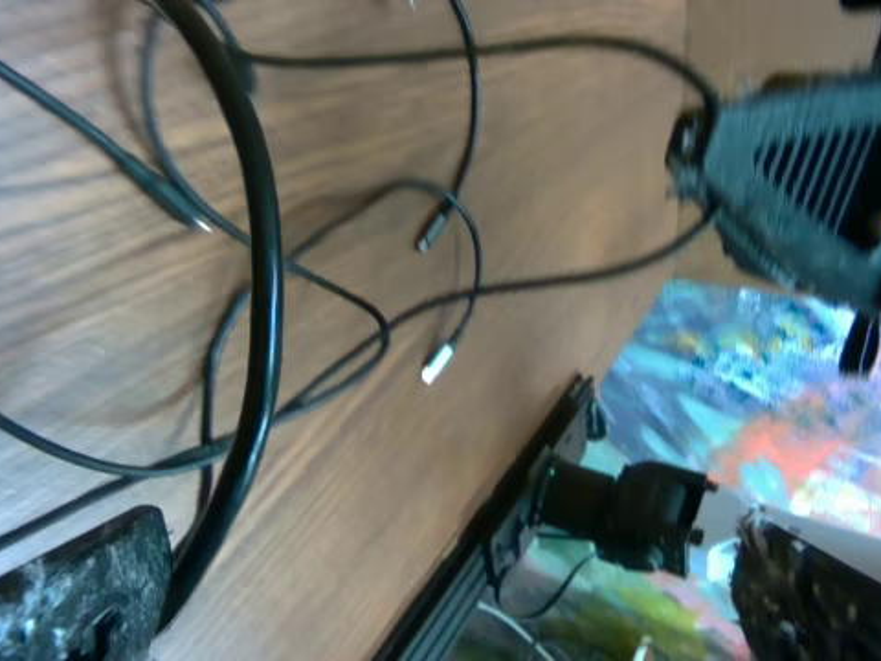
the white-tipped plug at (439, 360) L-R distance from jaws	Left: 0.013 m
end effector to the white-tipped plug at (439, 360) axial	0.291 m
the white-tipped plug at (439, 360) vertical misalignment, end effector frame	Down: 0.128 m
